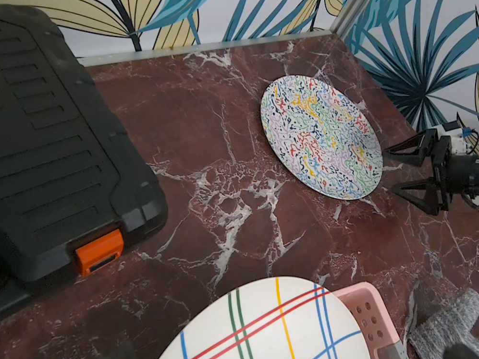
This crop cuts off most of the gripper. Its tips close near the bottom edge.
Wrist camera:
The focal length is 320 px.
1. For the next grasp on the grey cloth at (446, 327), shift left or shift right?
Right
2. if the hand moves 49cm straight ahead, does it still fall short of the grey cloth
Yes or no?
No
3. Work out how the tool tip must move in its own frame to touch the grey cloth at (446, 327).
Right by 21.5cm, down by 28.0cm and forward by 23.9cm
